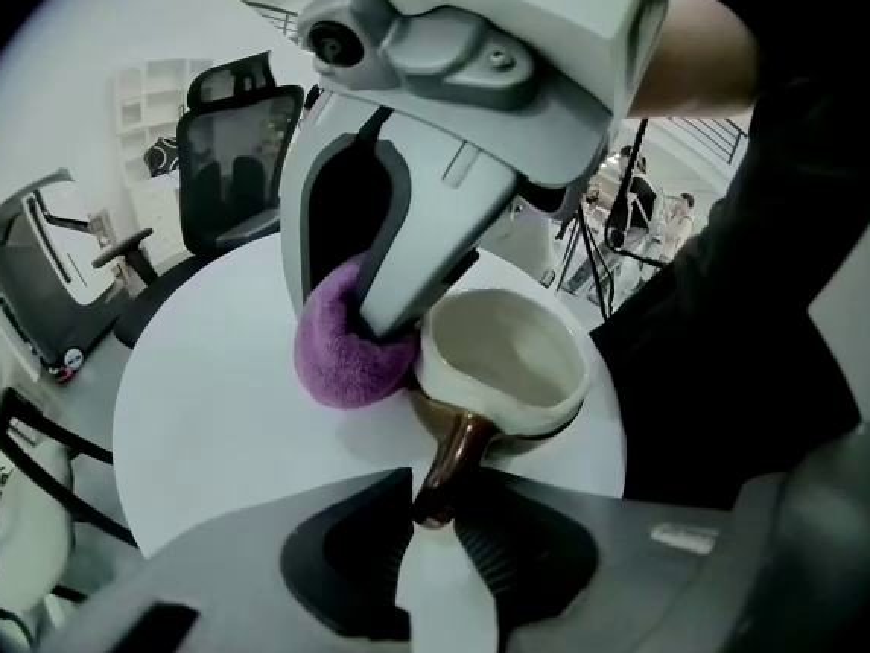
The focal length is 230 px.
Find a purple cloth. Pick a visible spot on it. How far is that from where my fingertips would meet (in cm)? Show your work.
Where the fingertips would meet: pixel (441, 464), depth ≈ 11.0 cm
Purple cloth: pixel (347, 372), depth ≈ 9.7 cm
Ahead = object depth − fingertip depth = 9.7 − 11.0 = -1.3 cm
Right of the fingertips ≈ -4.2 cm
Down from the fingertips ≈ -4.8 cm
Straight-line distance = √(ahead² + right² + down²) = √((-1.3)² + (-4.2)² + (-4.8)²) = 6.5 cm
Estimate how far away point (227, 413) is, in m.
0.128
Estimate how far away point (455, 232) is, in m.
0.076
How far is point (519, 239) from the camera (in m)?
0.619
